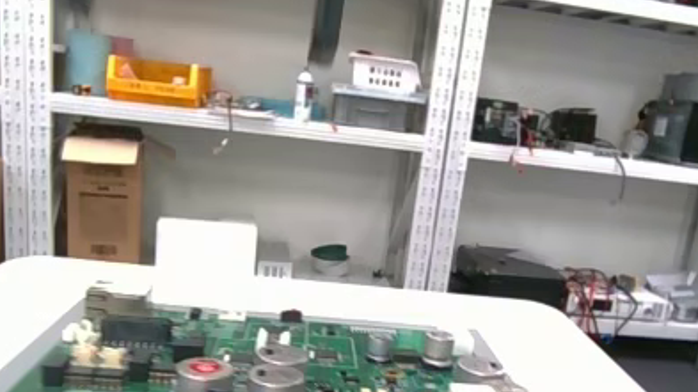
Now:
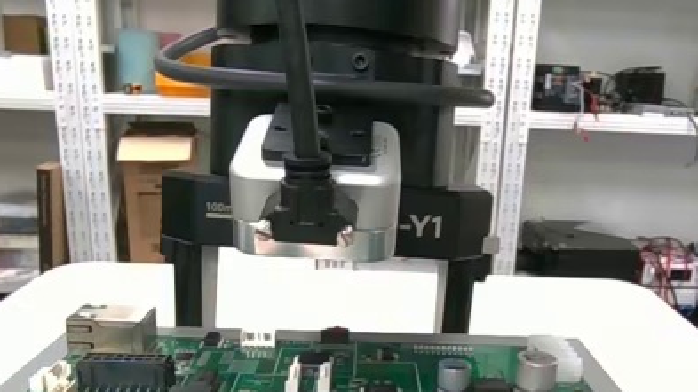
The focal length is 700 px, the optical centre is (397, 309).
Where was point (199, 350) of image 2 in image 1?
[186, 320]
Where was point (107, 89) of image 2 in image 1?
[55, 88]
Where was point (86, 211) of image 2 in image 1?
[25, 209]
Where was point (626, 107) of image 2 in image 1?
[559, 144]
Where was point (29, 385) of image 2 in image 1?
[62, 336]
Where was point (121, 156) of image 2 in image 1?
[66, 156]
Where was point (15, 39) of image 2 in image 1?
out of view
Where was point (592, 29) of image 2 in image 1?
[532, 68]
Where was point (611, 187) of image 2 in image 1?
[542, 218]
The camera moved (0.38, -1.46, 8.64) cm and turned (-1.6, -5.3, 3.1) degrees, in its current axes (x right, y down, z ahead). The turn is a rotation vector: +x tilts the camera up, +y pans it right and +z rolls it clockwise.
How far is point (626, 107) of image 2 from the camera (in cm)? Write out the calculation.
Match in image 1: (559, 144)
Lens distortion: small
Corrected for the turn = (559, 144) rotated by (1.6, 5.3, -3.1) degrees = (620, 108)
Disparity in x = 620 − 626 = -6 px, too small to triangulate
Estimated depth ≈ 282.9 cm
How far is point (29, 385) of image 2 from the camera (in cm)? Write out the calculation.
Match in image 1: (62, 336)
Lens distortion: small
Corrected for the turn = (62, 336) rotated by (1.6, 5.3, -3.1) degrees = (140, 331)
Disparity in x = 140 − 29 = 111 px
Pixels from centre = 140 − 397 = -257 px
Depth = (focal length × move right − pixels from centre × move ahead) ÷ disparity = (700 × 0.38 − (-257) × 8.64) ÷ 111 = (266 − (-2220.48)) ÷ 111 = 2486.48 ÷ 111 = 22.4 cm
